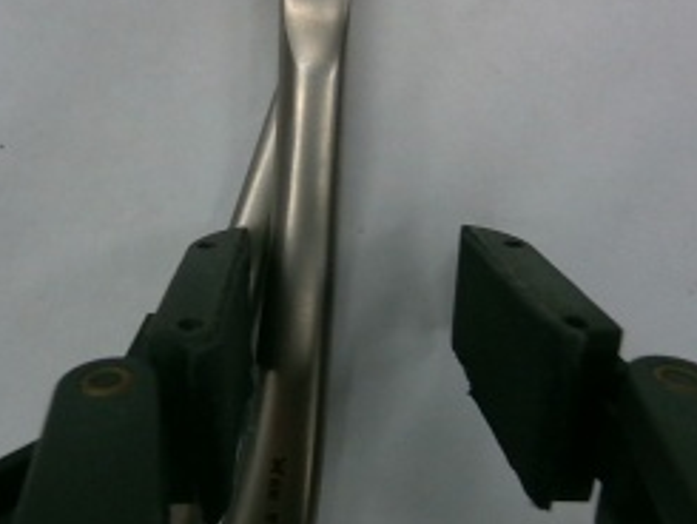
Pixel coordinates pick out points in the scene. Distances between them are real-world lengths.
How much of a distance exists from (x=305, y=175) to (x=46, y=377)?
0.064m

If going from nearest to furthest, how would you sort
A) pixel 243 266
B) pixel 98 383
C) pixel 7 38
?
pixel 98 383 → pixel 243 266 → pixel 7 38

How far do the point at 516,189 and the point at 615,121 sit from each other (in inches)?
0.87

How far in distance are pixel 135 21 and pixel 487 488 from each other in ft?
0.357

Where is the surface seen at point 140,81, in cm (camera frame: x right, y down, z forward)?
(-3.8, -3.3, 10.9)

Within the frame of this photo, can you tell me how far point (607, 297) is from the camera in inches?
4.68

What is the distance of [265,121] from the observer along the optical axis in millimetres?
111

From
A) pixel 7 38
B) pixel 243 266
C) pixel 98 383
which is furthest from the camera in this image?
pixel 7 38

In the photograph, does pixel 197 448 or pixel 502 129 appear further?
pixel 502 129

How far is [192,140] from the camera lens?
11.1 cm

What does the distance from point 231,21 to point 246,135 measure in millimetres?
21

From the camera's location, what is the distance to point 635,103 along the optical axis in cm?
11.5

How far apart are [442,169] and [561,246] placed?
2.6cm

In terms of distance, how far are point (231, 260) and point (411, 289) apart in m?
0.043

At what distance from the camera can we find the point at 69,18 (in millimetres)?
107

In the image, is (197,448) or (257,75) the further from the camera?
(257,75)

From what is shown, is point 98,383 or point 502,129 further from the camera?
point 502,129

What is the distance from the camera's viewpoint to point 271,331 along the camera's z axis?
9.2 cm

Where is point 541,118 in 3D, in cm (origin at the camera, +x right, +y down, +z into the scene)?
(3.5, -2.6, 11.5)

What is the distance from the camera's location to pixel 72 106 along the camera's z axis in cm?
10.8

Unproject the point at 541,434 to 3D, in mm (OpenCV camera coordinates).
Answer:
(23, 20, 76)

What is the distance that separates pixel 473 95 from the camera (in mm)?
113

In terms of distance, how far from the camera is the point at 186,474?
0.224 feet
